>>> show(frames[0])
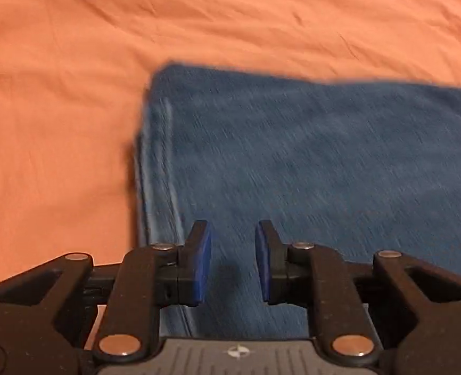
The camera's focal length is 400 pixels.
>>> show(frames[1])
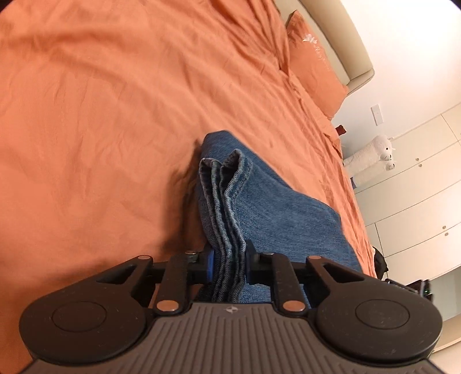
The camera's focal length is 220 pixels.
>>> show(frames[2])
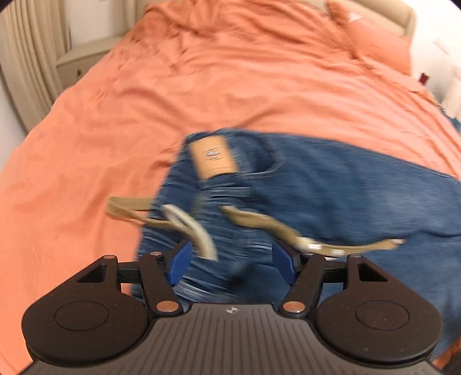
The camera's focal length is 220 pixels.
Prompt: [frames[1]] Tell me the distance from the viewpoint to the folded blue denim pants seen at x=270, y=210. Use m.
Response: 0.213

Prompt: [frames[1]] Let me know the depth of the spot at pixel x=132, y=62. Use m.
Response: 0.171

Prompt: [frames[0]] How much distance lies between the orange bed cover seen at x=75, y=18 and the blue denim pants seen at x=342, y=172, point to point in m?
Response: 0.239

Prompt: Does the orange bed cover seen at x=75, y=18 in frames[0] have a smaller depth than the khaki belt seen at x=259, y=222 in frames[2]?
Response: no

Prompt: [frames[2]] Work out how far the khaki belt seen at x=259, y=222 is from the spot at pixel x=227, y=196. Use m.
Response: 0.049

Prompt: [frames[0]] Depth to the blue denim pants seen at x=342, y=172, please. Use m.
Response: 0.220

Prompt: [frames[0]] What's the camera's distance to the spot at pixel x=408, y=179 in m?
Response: 0.225

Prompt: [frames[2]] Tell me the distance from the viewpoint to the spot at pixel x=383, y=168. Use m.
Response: 0.333

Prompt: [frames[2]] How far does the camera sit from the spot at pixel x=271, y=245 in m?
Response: 0.210

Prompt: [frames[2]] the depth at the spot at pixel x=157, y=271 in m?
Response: 0.082

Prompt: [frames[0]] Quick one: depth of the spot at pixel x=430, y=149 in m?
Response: 0.242

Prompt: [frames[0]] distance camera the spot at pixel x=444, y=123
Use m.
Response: 0.260

